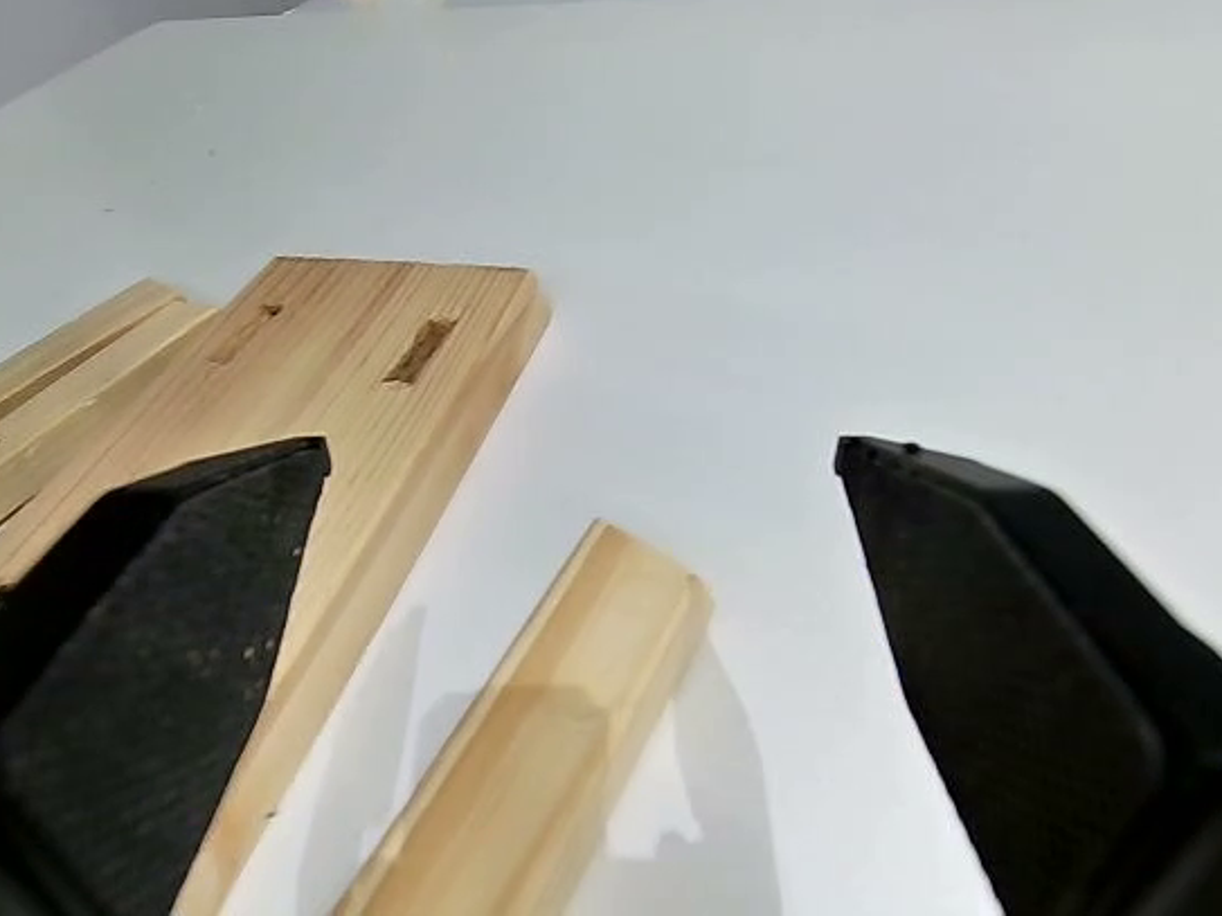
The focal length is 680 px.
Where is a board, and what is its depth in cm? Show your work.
Pixel: (496, 836)
Opposite edges: (468, 714), (608, 807)
Size in pixels = sqrt((608 - 468)**2 + (807 - 714)**2) = 168 px
Actual size ~ 3.7 cm
Depth = focal length * actual size / size in pixels = 680 * 3.7 / 168 = 15.0 cm
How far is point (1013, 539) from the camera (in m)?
0.07
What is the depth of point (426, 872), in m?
0.14
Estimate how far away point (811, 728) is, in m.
0.15
